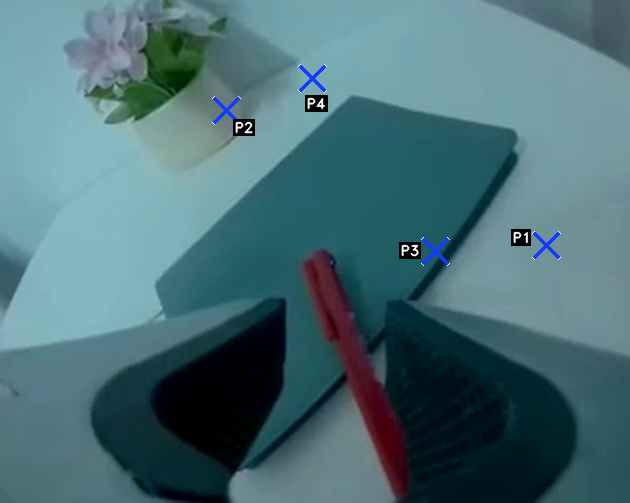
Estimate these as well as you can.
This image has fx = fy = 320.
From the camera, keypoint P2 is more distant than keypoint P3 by seventeen centimetres.
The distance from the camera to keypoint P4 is thirty-three centimetres.
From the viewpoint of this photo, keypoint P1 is thirteen centimetres away.
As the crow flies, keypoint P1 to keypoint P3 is five centimetres.
